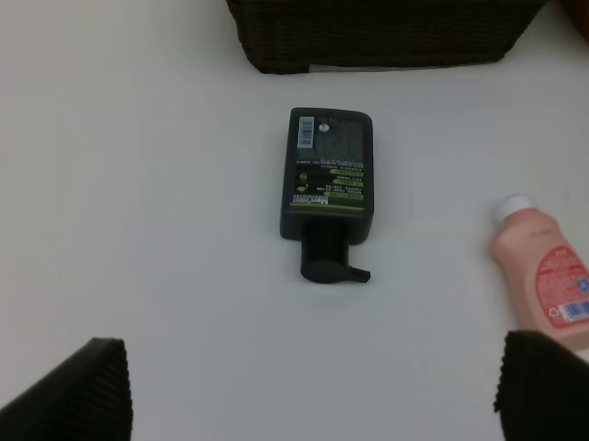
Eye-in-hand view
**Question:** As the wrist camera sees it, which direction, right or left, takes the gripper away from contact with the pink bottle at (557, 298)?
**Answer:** left

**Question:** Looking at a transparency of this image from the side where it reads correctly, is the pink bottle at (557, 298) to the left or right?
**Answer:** right

